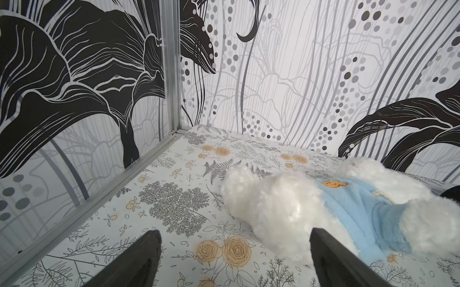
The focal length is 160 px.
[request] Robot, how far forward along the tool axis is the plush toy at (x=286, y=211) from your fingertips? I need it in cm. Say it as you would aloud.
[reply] three centimetres
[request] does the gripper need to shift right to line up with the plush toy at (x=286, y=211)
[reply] yes
